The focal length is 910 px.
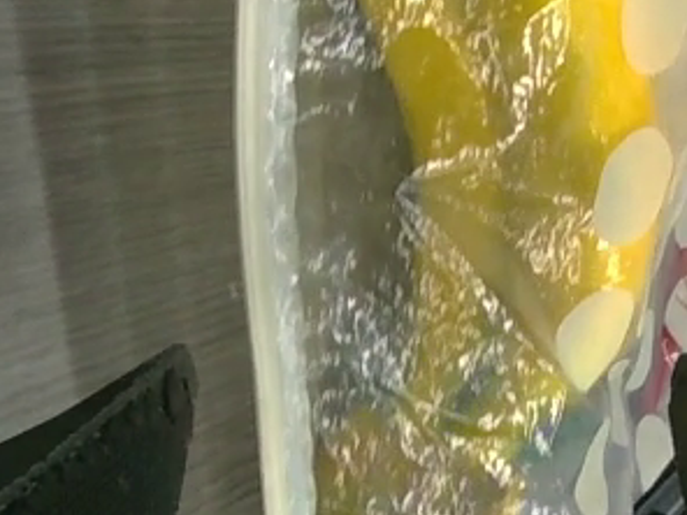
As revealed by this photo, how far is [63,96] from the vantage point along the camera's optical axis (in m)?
0.18

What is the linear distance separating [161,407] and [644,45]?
130 mm

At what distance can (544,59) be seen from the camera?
185 mm

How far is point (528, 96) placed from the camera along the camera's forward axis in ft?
0.62

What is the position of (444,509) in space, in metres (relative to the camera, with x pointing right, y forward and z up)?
(0.025, 0.218, -0.061)

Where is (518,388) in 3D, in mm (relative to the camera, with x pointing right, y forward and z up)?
(43, 219, -32)

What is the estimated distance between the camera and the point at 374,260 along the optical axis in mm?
199

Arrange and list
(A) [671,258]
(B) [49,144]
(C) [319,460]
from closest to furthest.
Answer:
1. (B) [49,144]
2. (C) [319,460]
3. (A) [671,258]

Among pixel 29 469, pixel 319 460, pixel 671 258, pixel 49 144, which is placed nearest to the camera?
pixel 29 469

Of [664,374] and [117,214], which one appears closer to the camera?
[117,214]

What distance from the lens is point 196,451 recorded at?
0.14 m

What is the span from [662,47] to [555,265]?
2.18 inches

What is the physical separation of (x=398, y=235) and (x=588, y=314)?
0.181 ft

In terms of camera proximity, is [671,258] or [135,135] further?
[671,258]

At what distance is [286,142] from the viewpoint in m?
0.17

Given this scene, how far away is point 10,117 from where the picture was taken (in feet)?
0.56

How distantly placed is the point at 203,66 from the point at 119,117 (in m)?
0.02

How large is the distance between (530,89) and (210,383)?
100 millimetres

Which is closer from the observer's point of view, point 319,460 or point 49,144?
point 49,144

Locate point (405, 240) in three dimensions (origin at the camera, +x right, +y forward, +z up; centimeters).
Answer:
(1.4, 20.2, 0.4)

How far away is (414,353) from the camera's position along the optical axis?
0.686 feet

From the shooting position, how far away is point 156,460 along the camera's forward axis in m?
0.12

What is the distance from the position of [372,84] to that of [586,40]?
0.04 metres
